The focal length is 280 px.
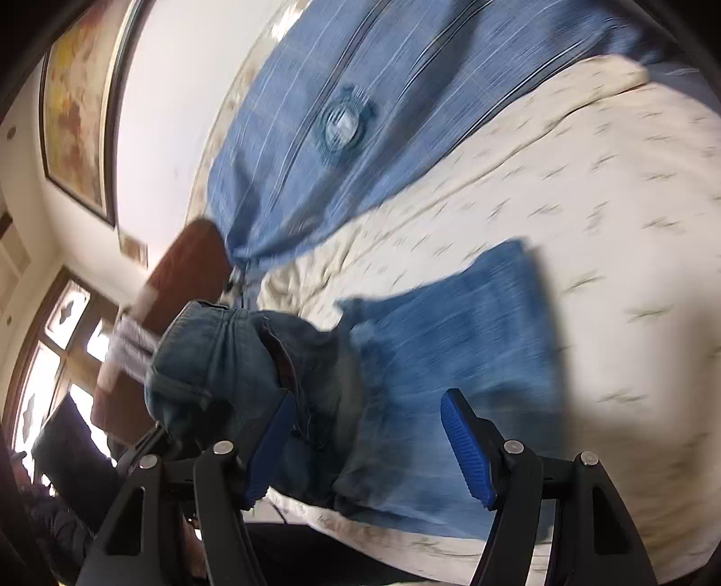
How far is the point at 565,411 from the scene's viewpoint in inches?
4.44

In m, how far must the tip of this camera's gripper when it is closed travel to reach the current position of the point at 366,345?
0.120

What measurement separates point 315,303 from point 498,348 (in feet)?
1.473

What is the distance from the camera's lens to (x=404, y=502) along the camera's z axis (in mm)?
154

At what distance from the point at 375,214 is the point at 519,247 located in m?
0.361

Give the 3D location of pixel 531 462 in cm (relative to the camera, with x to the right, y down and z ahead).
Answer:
(5.0, 4.4, 6.2)

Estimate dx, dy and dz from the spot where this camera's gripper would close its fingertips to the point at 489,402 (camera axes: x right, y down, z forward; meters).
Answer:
(0.072, 0.014, 0.014)

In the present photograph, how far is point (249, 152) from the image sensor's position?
531 mm

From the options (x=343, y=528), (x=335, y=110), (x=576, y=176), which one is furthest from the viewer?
(x=335, y=110)

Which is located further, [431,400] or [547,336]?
[431,400]

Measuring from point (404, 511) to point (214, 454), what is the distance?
0.463 ft

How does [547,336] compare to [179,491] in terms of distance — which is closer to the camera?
[179,491]

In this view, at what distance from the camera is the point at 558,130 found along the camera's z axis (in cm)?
17.6

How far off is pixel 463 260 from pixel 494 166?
5.27 inches

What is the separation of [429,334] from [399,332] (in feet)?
0.099

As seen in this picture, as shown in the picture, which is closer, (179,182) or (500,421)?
(500,421)

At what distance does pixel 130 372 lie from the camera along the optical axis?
67.4 centimetres

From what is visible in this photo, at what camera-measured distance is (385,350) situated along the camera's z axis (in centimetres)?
23.1

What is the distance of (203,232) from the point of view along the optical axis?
3.402 feet

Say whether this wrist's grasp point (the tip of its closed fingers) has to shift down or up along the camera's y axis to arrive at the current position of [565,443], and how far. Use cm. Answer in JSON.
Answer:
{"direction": "down", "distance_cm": 3.0}

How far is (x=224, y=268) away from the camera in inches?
41.15

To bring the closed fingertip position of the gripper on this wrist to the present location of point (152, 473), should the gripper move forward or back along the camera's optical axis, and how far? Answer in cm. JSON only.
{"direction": "back", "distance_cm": 7.5}

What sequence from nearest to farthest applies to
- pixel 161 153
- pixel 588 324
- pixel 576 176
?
pixel 588 324 → pixel 576 176 → pixel 161 153

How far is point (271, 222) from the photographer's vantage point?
0.621 meters

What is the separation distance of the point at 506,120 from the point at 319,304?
447mm

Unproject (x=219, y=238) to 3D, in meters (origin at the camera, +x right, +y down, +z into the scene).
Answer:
(-0.644, -0.341, 1.073)

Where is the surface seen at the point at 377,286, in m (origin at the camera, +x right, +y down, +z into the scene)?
(0.017, -0.037, 0.354)
